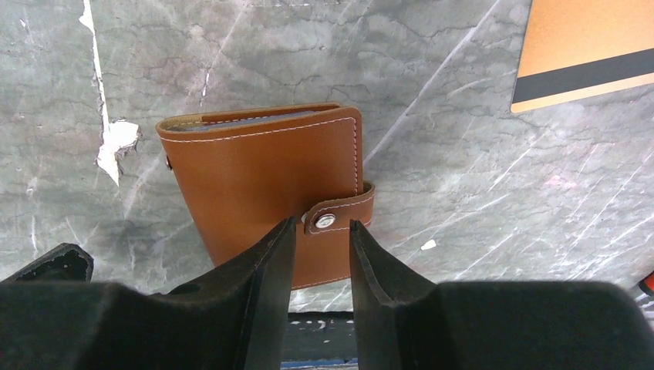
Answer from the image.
the gold-orange credit card side-to-side offset: 5 in right
left or right the card holder at pixel (266, 163): left
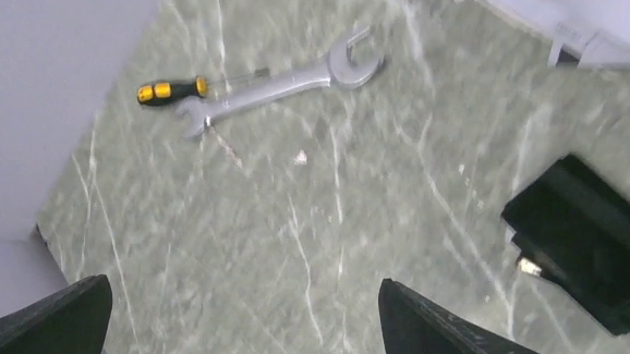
the black pouch at pixel (628, 270) side-to-side offset: 9 in right
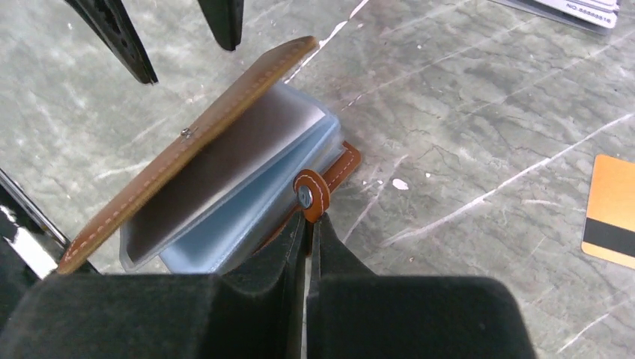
the gold-orange credit card side-to-side offset: 6 in right
